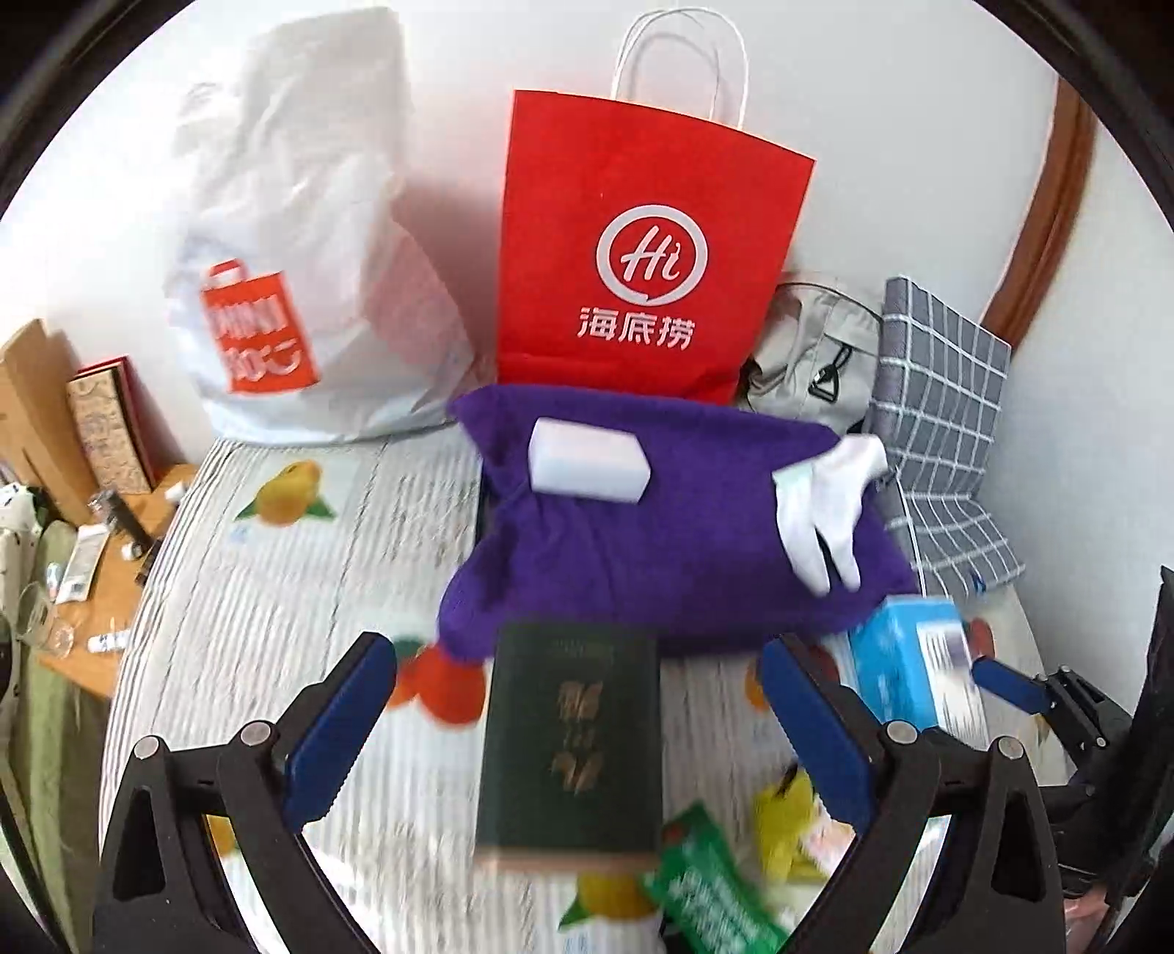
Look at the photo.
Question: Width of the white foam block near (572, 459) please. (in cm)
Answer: About 5.4cm across.

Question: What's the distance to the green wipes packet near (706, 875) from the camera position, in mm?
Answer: The camera is 165mm from the green wipes packet near (706, 875).

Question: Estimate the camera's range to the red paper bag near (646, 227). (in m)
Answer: It's 0.279m away.

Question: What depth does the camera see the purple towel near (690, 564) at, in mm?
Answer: The purple towel near (690, 564) sits about 314mm away.

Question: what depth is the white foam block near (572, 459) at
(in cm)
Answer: I'd say 31.0cm.

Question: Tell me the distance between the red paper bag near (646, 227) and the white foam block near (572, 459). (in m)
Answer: Best guess: 0.181m.

